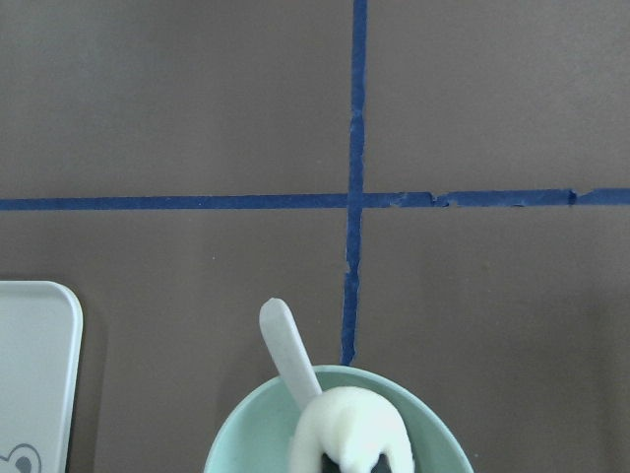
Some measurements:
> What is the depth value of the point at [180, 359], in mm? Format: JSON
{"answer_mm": 312}
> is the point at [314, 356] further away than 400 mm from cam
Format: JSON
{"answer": false}
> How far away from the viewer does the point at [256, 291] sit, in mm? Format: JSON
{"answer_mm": 306}
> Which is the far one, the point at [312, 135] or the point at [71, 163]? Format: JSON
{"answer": "point at [71, 163]"}
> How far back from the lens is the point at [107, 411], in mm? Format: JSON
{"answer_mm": 319}
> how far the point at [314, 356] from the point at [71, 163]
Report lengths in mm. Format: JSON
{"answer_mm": 256}
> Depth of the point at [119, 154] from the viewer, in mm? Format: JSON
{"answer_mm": 361}
